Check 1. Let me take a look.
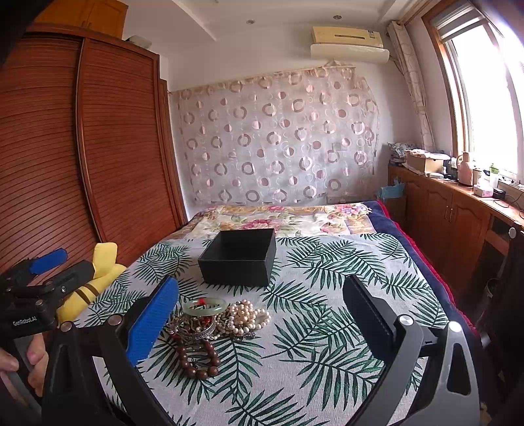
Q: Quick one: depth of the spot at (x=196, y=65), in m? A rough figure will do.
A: That's 1.8 metres.
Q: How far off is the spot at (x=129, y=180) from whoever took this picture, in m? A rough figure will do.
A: Estimated at 1.0 metres.
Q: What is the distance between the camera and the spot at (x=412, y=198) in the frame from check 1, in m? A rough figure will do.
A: It's 1.5 metres away.
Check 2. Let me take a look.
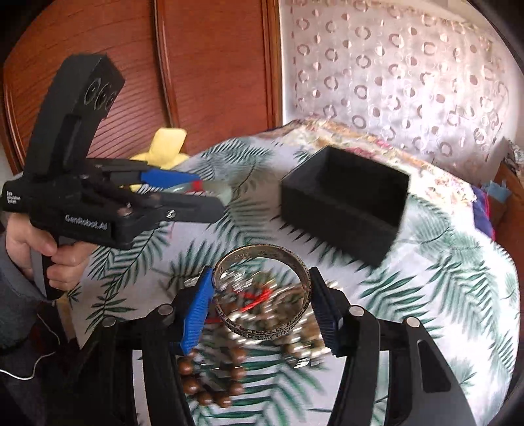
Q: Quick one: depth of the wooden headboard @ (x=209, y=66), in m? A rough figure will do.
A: It's roughly 0.7 metres from the lens.
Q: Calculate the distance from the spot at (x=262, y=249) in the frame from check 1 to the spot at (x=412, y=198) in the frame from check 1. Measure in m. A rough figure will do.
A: Around 1.7 metres, point to point.
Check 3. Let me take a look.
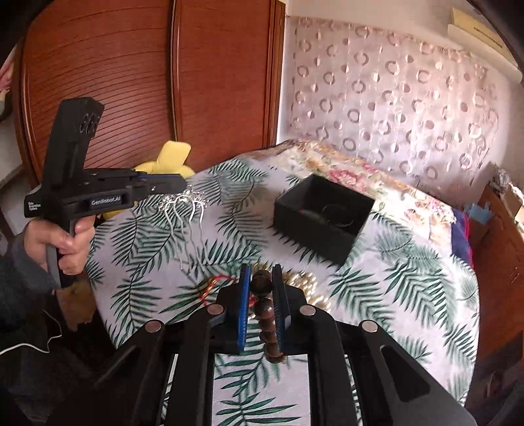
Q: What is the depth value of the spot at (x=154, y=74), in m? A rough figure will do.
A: It's 0.6 metres away.
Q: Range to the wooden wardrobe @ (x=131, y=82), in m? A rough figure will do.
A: The depth is 0.6 metres.
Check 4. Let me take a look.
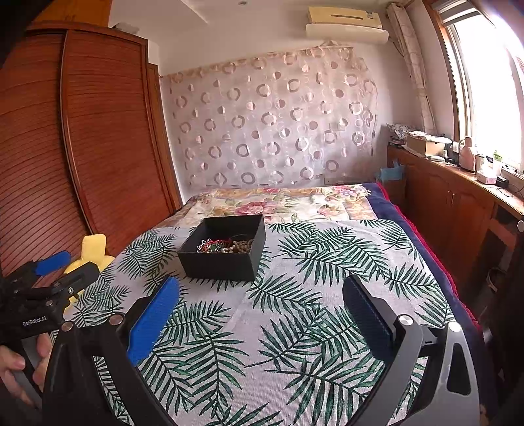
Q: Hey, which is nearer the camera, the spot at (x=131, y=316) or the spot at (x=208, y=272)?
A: I'd say the spot at (x=131, y=316).
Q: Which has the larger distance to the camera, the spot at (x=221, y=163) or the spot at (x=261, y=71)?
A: That would be the spot at (x=221, y=163).
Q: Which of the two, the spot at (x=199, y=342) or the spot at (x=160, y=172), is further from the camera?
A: The spot at (x=160, y=172) is farther.
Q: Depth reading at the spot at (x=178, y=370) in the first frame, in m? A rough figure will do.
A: About 0.2 metres from the camera.
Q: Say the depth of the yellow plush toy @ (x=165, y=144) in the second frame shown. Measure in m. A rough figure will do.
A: Maybe 0.6 metres.
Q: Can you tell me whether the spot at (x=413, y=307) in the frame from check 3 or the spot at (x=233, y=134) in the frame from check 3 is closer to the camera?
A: Closer: the spot at (x=413, y=307) in the frame from check 3
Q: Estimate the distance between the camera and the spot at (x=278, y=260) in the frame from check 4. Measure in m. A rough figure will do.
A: Its depth is about 0.4 metres.
